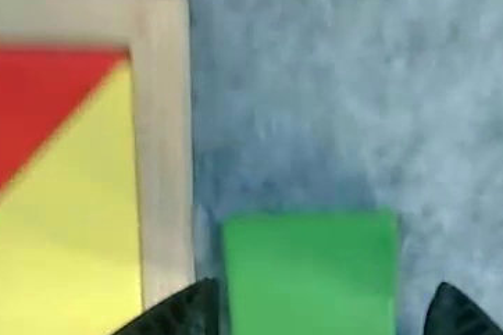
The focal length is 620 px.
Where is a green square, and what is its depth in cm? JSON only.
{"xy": [311, 278], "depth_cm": 13.1}
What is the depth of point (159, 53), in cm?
11.9
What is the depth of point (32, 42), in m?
0.12
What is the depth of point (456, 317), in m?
0.11
